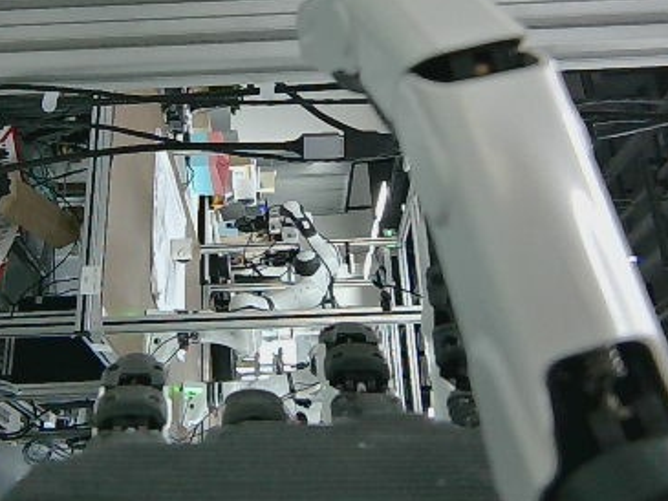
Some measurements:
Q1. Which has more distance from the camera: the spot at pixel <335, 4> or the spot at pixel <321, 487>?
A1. spot at pixel <335, 4>

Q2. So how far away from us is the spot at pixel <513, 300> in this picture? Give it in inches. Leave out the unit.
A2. 6.4

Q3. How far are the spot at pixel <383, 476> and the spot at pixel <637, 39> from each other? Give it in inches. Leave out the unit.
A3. 16.5

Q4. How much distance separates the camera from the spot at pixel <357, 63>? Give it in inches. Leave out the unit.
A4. 8.5

